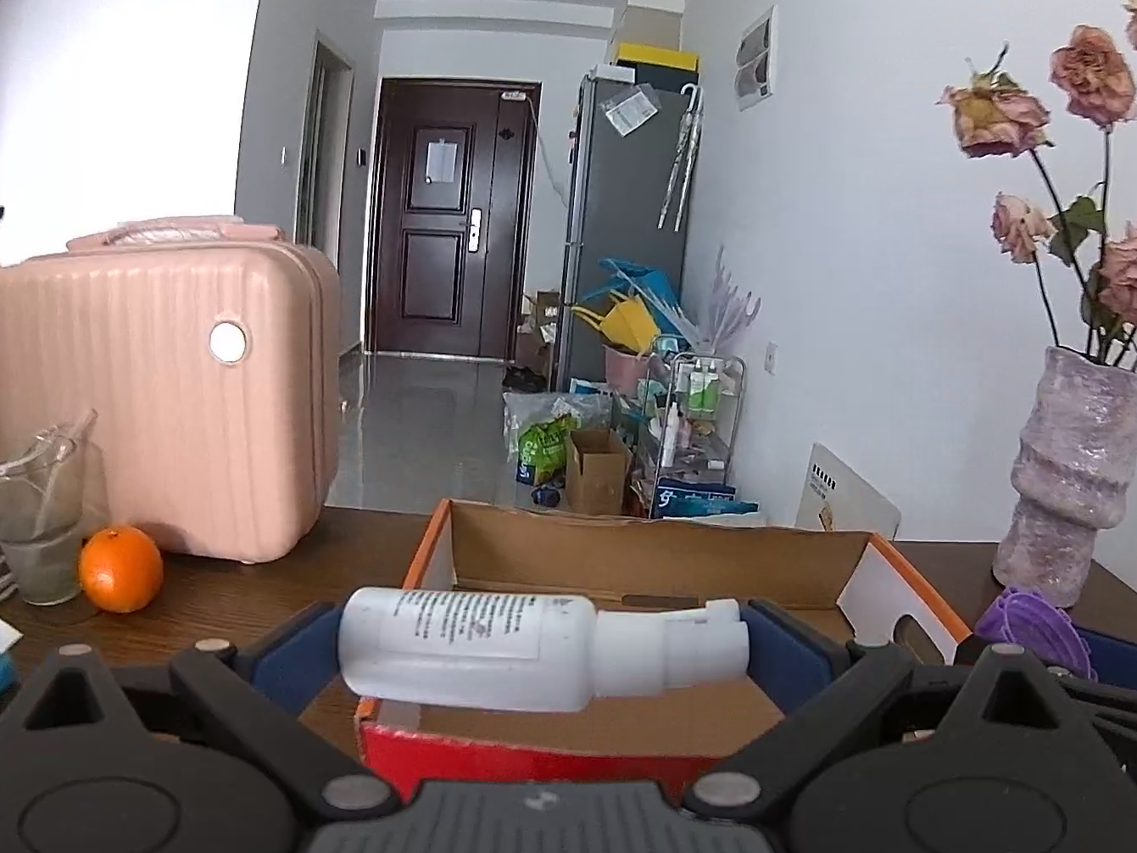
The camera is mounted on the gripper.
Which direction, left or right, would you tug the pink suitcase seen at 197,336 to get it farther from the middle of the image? left
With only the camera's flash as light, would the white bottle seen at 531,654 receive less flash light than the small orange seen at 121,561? no
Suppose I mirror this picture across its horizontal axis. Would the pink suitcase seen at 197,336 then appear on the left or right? left
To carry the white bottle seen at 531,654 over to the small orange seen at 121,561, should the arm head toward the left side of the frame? yes
